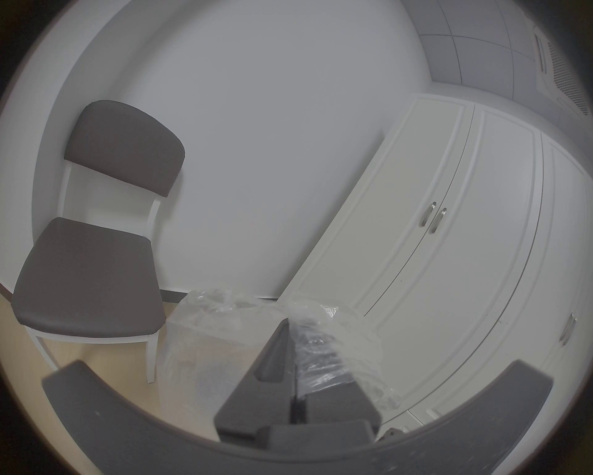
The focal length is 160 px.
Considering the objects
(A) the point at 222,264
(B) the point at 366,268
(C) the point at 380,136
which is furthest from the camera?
(C) the point at 380,136

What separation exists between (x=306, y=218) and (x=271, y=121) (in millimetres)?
577

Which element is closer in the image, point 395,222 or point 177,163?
point 177,163

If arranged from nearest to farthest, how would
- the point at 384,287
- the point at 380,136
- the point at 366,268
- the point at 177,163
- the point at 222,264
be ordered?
the point at 177,163, the point at 384,287, the point at 366,268, the point at 222,264, the point at 380,136

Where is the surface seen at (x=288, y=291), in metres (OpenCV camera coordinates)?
(-0.042, 0.291, 0.841)

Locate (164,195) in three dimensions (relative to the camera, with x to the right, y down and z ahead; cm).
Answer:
(-43.9, -14.0, 42.8)

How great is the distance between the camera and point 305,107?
604 millimetres

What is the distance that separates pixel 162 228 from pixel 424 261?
1028 millimetres

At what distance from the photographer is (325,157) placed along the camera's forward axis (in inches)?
32.18

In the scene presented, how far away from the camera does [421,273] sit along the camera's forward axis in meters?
0.467

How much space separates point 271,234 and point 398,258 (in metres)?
0.645

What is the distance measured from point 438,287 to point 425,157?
54.1cm

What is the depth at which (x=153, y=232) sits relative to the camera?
1.735 feet

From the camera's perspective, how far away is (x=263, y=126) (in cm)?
57.0

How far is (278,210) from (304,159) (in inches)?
11.65

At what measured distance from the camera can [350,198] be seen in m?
0.750

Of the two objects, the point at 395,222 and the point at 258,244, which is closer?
the point at 395,222

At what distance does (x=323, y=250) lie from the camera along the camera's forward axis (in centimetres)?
77.3

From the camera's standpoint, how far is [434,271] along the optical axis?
1.434ft

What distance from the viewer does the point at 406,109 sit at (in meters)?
0.616

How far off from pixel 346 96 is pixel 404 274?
0.922 metres

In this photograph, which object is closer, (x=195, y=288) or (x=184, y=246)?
(x=184, y=246)

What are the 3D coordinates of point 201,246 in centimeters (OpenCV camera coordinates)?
(-45.3, 3.9, 69.2)
